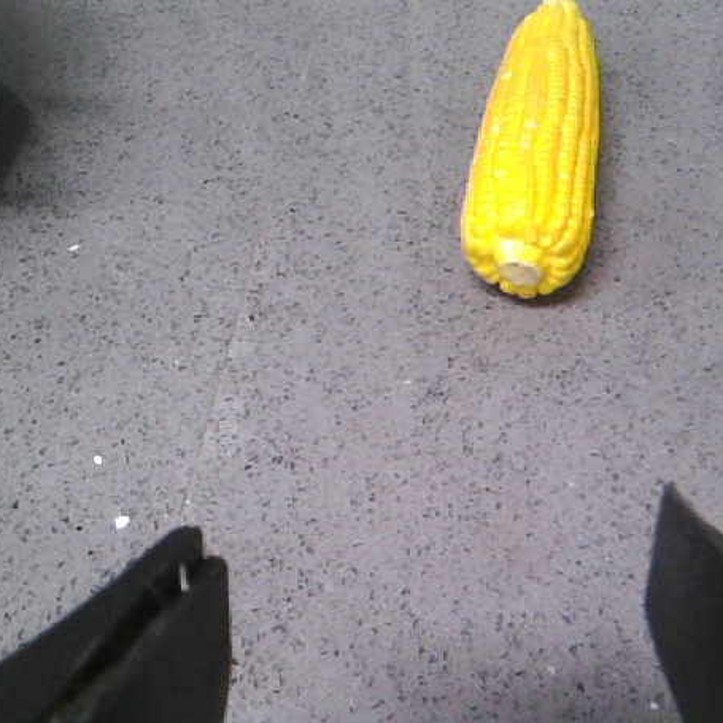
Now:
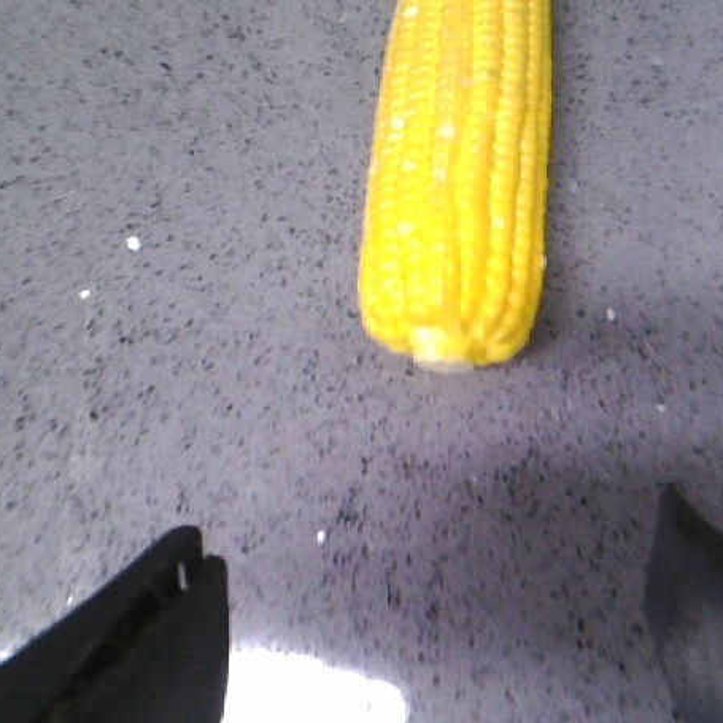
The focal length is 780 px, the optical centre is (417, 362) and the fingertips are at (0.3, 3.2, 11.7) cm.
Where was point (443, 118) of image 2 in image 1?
[527, 119]
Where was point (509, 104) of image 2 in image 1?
[571, 119]
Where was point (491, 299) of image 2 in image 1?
[557, 217]
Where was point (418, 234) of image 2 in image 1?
[509, 175]
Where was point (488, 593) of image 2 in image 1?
[542, 450]
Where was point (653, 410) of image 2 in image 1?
[672, 342]
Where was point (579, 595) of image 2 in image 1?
[614, 456]
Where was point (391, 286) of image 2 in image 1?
[487, 209]
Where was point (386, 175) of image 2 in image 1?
[486, 153]
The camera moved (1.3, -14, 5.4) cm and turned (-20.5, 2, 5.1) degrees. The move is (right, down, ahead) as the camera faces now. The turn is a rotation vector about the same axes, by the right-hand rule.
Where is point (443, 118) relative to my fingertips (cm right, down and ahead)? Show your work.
Match in image 1: (527, 119)
Lens distortion: small
With the camera's turn undone = (527, 119) rotated by (20.5, -2, -5.1) degrees = (478, -251)
Disparity in y = -251 - 118 = -369 px
Pixels from centre = -251 - 362 = -613 px
Depth = (focal length × move down - pixels from centre × move ahead) / disparity = (780 × (-14) - (-613) × 5.4) / (-369) = (-10920 - (-3310.2)) / (-369) = -7609.8 / (-369) = 20.6 cm
Right of the camera = (x - centre x) × depth / focal length = (443 - 417) × 20.6 / 780 = 0.7 cm
Down from the camera = (y - centre y) × depth / focal length = (118 - 362) × 20.6 / 780 = -6.4 cm
From the fingertips = (right, down, depth) - fingertips = (0.7, -6.4, 20.6) - (0.3, 3.2, 11.7) = (0.4, -9.6, 8.9) cm
Between the fingers? no
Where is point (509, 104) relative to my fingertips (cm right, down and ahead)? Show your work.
Match in image 1: (571, 119)
Lens distortion: small
With the camera's turn undone = (571, 119) rotated by (20.5, -2, -5.1) degrees = (531, -255)
Disparity in y = -255 - 104 = -359 px
Pixels from centre = -255 - 362 = -617 px
Depth = (focal length × move down - pixels from centre × move ahead) / disparity = (780 × (-14) - (-617) × 5.4) / (-359) = (-10920 - (-3331.8)) / (-359) = -7588.2 / (-359) = 21.1 cm
Right of the camera = (x - centre x) × depth / focal length = (509 - 417) × 21.1 / 780 = 2.5 cm
Down from the camera = (y - centre y) × depth / focal length = (104 - 362) × 21.1 / 780 = -7.0 cm
From the fingertips = (right, down, depth) - fingertips = (2.5, -7.0, 21.1) - (0.3, 3.2, 11.7) = (2.2, -10.2, 9.4) cm
Between the fingers? no
